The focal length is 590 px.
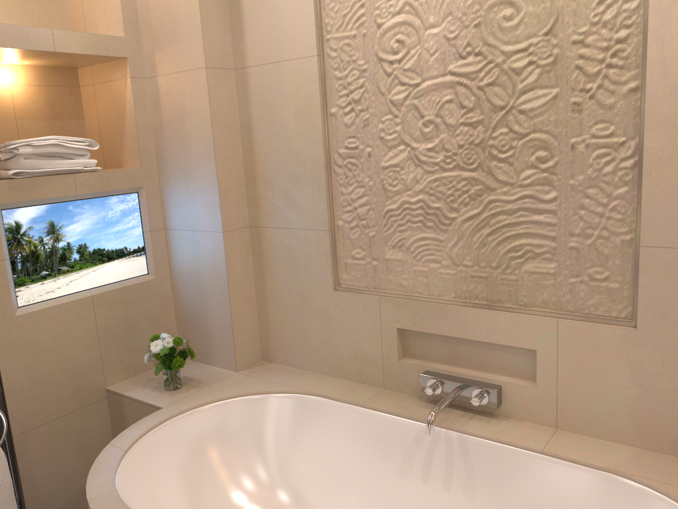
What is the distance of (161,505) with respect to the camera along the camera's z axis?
1.97 meters

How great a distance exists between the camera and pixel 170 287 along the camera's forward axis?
2638 millimetres

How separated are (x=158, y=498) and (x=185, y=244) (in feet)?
3.37

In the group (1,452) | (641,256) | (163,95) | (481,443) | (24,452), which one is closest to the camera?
(641,256)

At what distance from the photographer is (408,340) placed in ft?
7.13

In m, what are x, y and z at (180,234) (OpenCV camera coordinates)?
(-0.68, -0.08, 2.53)

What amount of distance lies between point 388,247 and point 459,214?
304 mm

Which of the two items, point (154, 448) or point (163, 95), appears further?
point (163, 95)

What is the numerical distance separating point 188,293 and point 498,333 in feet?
4.46

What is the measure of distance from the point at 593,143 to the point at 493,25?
0.46 metres

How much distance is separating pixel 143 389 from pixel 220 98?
120 cm

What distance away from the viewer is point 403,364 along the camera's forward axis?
216 cm

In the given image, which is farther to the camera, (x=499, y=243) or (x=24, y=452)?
(x=24, y=452)

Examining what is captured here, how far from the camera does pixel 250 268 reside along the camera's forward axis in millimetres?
2512

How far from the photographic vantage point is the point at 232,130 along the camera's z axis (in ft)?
7.80

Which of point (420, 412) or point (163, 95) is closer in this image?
point (420, 412)

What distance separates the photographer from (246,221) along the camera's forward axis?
2.48m

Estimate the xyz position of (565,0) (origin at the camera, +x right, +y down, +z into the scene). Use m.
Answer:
(0.63, -0.70, 1.63)

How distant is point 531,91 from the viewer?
1733mm

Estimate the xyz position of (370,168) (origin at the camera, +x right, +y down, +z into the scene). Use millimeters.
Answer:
(113, -308, 2108)

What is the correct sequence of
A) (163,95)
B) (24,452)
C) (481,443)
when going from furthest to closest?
(163,95) → (24,452) → (481,443)

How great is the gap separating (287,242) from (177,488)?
0.99 meters

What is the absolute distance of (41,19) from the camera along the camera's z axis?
8.10ft
